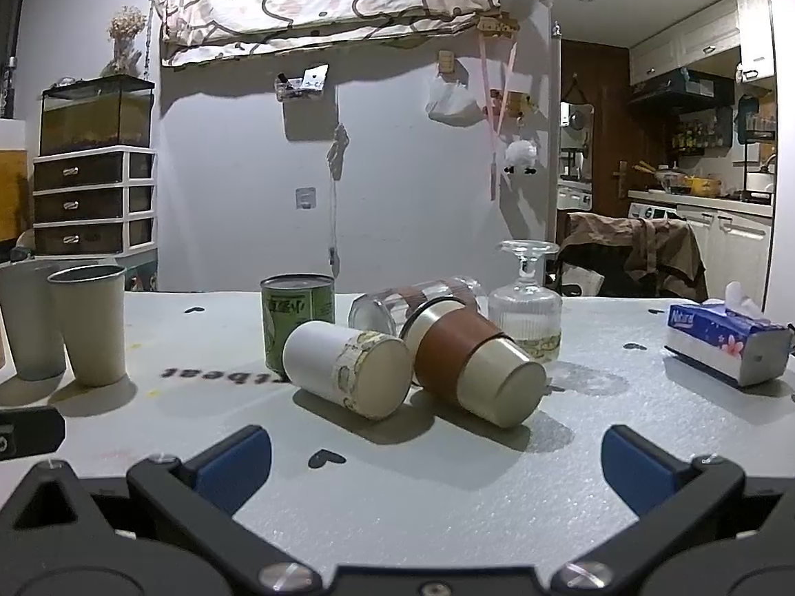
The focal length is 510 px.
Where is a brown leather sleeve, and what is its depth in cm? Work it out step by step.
Pixel: (446, 348)
Edges: (424, 389), (480, 315)
Span in pixels = sqrt((480 - 424)^2 + (389 - 315)^2) = 93 px
True span ≈ 7.1 cm
Depth = focal length * true span / span in pixels = 510 * 7.1 / 93 = 38.9 cm
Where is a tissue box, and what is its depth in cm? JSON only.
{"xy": [748, 351], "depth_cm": 41.2}
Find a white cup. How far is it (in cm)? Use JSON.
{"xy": [86, 295], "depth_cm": 36.6}
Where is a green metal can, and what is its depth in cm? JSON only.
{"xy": [293, 301], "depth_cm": 44.5}
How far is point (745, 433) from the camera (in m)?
0.34
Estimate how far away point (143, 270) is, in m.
1.25
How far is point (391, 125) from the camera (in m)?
1.28
